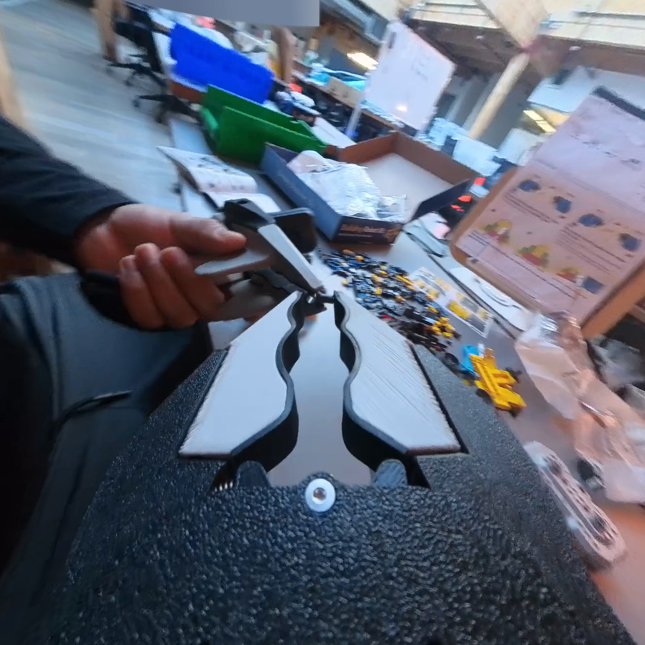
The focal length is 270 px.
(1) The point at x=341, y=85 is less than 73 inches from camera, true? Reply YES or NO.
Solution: NO
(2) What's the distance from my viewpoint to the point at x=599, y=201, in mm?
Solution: 531
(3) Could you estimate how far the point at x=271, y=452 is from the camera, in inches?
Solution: 2.7
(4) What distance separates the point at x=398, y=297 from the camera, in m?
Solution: 0.490
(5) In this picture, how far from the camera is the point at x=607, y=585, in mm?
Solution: 254
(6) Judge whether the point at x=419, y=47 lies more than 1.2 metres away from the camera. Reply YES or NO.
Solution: YES
